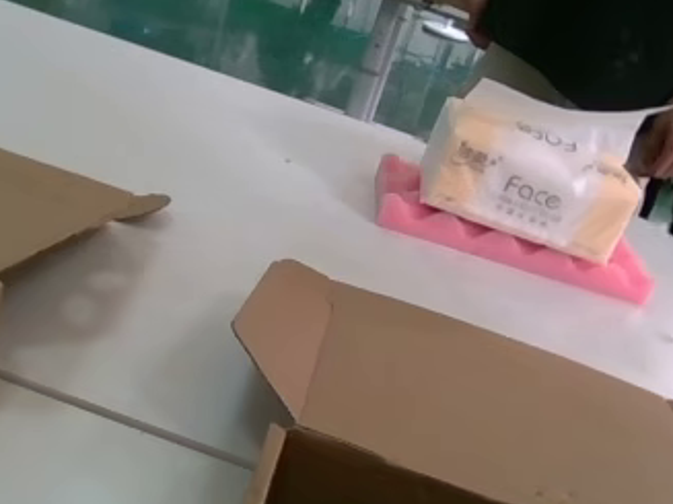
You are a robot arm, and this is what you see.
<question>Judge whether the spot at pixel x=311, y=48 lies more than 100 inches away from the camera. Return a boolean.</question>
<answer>true</answer>
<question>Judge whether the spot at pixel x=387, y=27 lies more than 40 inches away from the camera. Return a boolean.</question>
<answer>true</answer>
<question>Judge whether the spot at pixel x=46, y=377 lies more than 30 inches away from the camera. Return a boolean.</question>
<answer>false</answer>
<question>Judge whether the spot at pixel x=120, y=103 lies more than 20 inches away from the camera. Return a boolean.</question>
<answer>true</answer>
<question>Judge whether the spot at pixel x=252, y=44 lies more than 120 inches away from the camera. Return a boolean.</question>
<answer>true</answer>
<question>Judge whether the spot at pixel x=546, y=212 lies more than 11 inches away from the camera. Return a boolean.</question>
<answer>true</answer>
